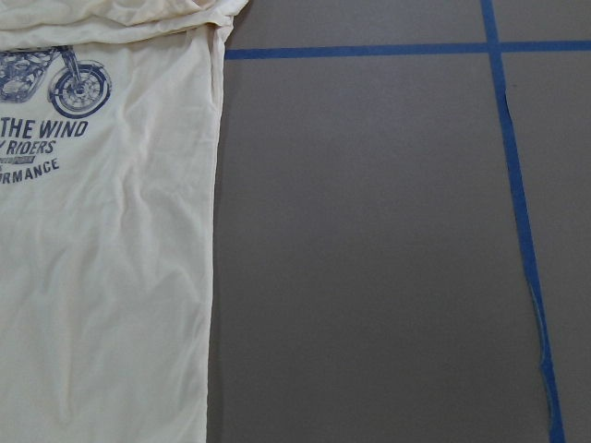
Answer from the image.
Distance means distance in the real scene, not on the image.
Now find how far the spot at pixel (496, 82) is from the spot at pixel (241, 63). Answer: 21.2 centimeters.
What's the range from the camera to the spot at pixel (306, 166)? Answer: 33.3 centimeters.
Where along the depth axis is the spot at pixel (496, 82), counting from the camera? Answer: 35.0 centimeters.
The spot at pixel (560, 314) is less than 20 centimeters from camera, true? Answer: No.
Is the camera closer to the spot at pixel (428, 328) than to the spot at pixel (241, 63)? Answer: Yes.
